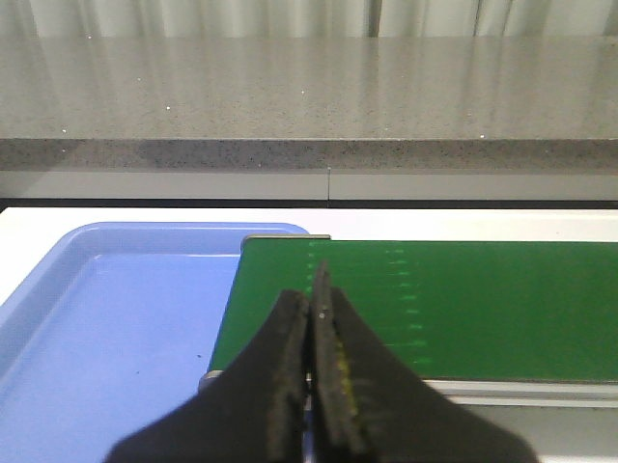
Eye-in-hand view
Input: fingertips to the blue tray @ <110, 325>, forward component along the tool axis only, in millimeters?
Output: The blue tray @ <110, 325> is 263 millimeters ahead.
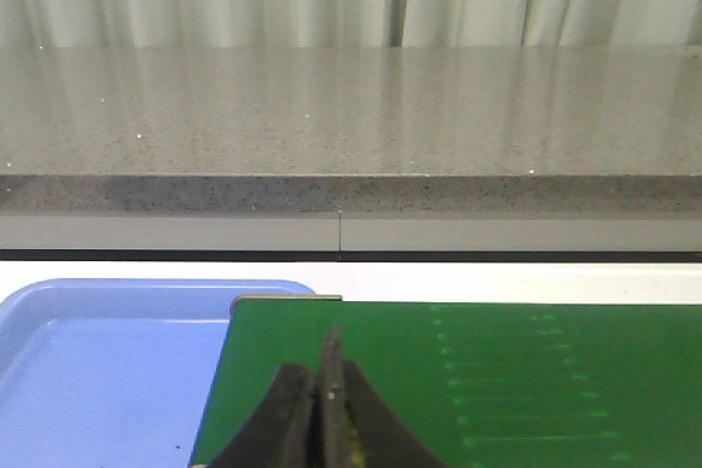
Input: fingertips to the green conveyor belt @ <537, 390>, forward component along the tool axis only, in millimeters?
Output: The green conveyor belt @ <537, 390> is 195 millimeters ahead.
